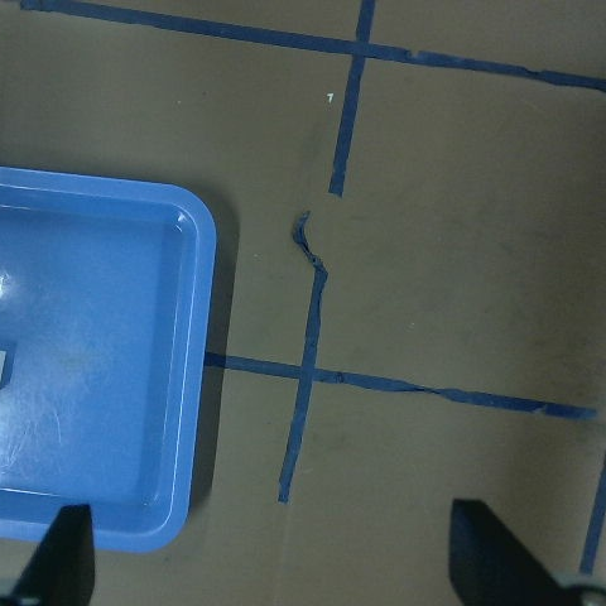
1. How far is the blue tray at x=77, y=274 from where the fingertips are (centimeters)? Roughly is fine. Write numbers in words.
Thirty-two centimetres.
